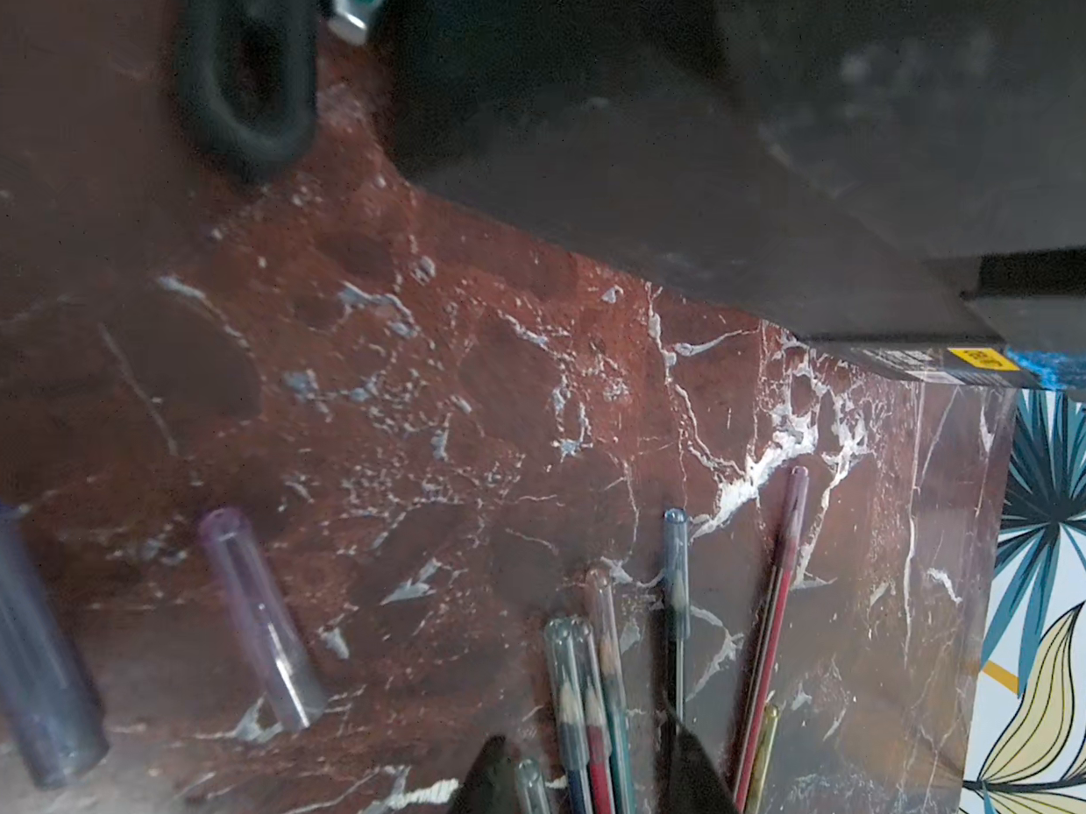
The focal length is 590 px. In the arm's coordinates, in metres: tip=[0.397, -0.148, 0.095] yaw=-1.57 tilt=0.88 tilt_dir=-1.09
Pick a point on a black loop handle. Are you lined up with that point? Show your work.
Black loop handle: pixel (247, 37)
Where the gripper would land if lowered vertically: (372, 621)
Gap right in the picture ≈ -0.025 m
Gap up in the picture ≈ 0.116 m
Picture right, in the arm's axes = (cos(yaw), sin(yaw)) = (cos(-1.57), sin(-1.57)) = (0.001, -1.000)
Picture up, in the arm's axes = (-sin(yaw), cos(yaw)) = (1.000, 0.001)
Move = gap right × picture right + gap up × picture up = -0.025 × (0.001, -1.000) + 0.116 × (1.000, 0.001) = (0.116, 0.025) m
Target = tip + move = (0.397, -0.148) + (0.116, 0.025) = (0.513, -0.123) m
Distance to move = √(0.116² + 0.025²) = 0.119 m
Lined up (within 0.02 m)? 0.119 ≥ 0.02, so no
